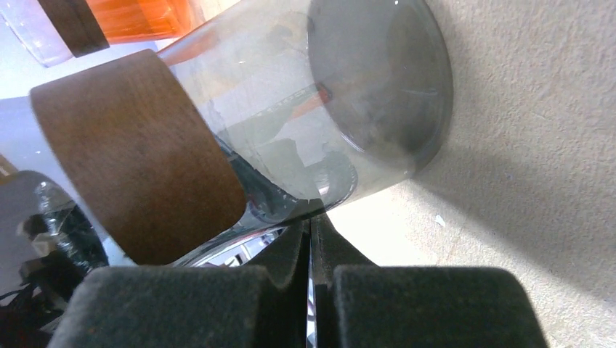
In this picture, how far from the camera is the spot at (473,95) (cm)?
9.7
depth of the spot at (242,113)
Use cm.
9.5
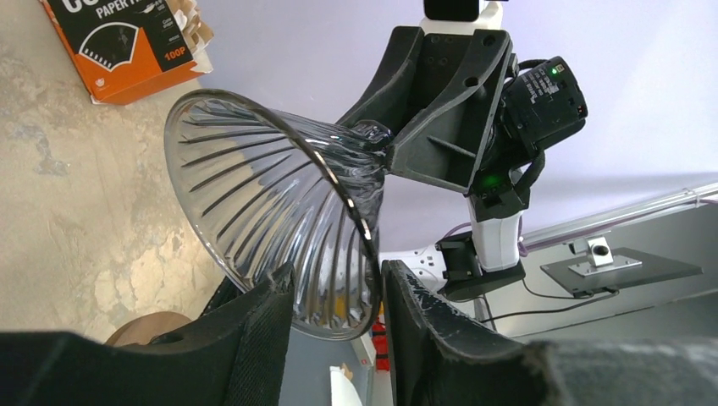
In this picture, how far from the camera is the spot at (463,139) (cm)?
22.9
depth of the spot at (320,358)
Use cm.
76.4
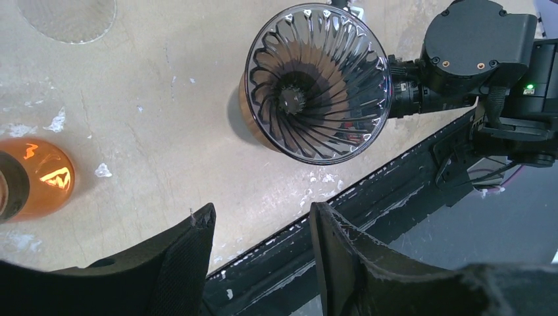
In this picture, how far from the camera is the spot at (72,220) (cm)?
32.5
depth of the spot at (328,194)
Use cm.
41.9
